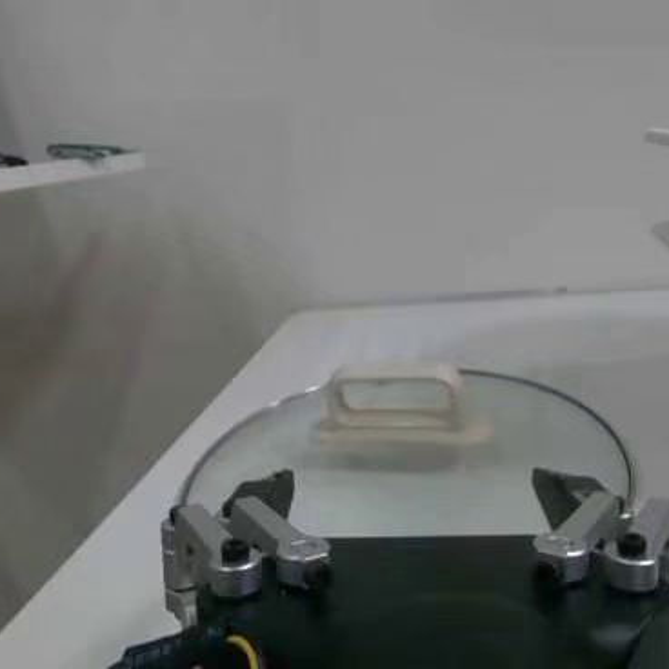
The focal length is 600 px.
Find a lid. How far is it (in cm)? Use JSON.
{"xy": [440, 466], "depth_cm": 38.6}
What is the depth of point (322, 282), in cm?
74.1
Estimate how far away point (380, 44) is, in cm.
63.6
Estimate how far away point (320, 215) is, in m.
0.712
